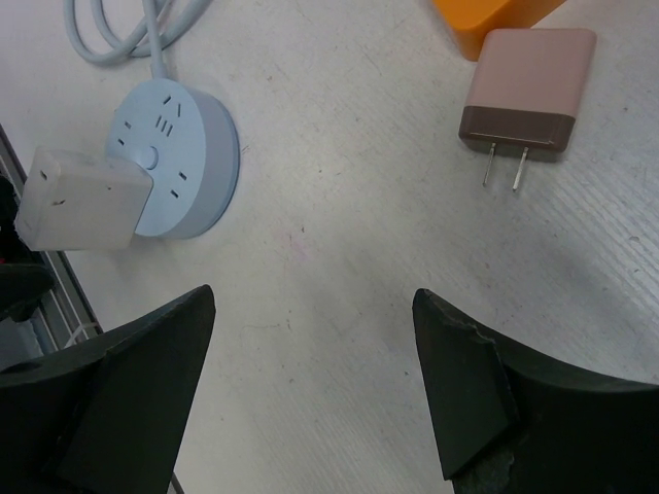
Locate a plug and estimate the distance from the camera (metres).

[76, 202], 0.223 meters

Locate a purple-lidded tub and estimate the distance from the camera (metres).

purple-lidded tub not found

Point to a pink-brown two-pin adapter, then give the depth in metres.

[527, 98], 0.152 meters

